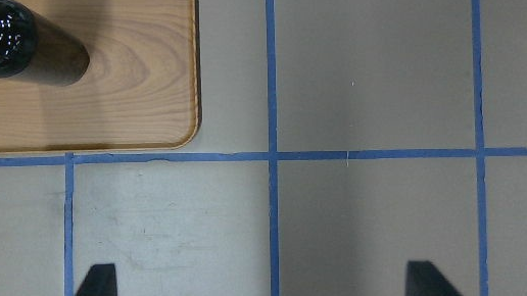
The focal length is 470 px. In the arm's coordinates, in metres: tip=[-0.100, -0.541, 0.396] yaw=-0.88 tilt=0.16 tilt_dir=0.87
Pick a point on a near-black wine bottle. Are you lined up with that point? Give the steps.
Near-black wine bottle: at (1, 40)
Where the gripper would land: (242, 170)
Error right in the image: about -0.200 m
Error up in the image: about 0.122 m
Image right, in the arm's axes = (cos(yaw), sin(yaw)) = (cos(-0.88), sin(-0.88)) = (0.637, -0.771)
Image up, in the arm's axes = (-sin(yaw), cos(yaw)) = (0.771, 0.637)
Move = error right * image right + error up * image up = -0.200 * (0.637, -0.771) + 0.122 * (0.771, 0.637) = (-0.033, 0.232) m
New position = tip + move = (-0.100, -0.541) + (-0.033, 0.232) = (-0.133, -0.309) m
Length of the move = sqrt((-0.033)^2 + 0.232^2) = 0.234 m
Lined up (within 0.02 m)? 0.234 >= 0.02, so no
